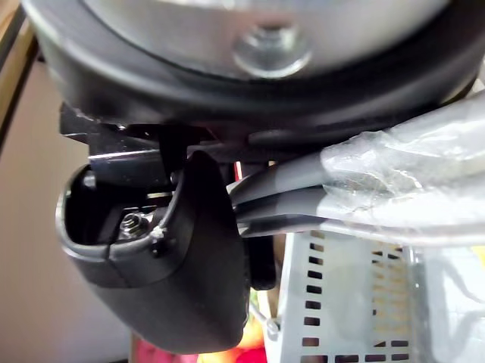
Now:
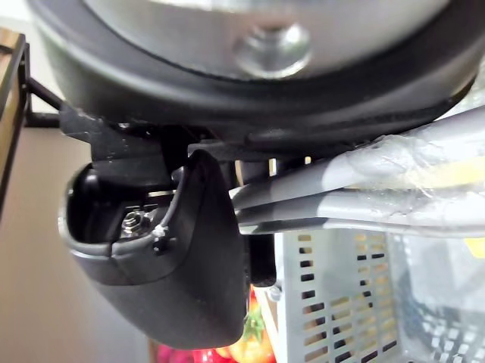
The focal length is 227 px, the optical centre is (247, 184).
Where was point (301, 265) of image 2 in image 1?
[308, 260]
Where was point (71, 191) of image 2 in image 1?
on the gripper
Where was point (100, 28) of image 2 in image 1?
moved
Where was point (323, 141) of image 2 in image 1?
on the gripper
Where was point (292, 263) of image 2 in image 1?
[300, 257]
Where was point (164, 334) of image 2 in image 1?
on the gripper
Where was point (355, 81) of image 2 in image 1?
on the gripper
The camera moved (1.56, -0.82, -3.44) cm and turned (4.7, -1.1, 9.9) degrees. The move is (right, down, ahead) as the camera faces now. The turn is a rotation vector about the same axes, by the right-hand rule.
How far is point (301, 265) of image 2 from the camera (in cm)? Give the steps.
In image 1: (308, 260)
Lens distortion: small
With the camera's turn undone = (308, 260) rotated by (-4.7, 1.1, -9.9) degrees = (329, 269)
Parallax in x = 329 - 301 = 28 px
Pixels from centre = 329 - 247 = 82 px
Depth = (focal length × move right - pixels from centre × move ahead) / parallax = (227 × 1.56 - 82 × (-3.44)) / 28 = (354.12 - (-282.08)) / 28 = 636.2 / 28 = 22.7 cm
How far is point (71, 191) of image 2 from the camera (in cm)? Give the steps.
In image 1: it moves with the camera, so can't triangulate
Depth by eye ≈ 6.3 cm
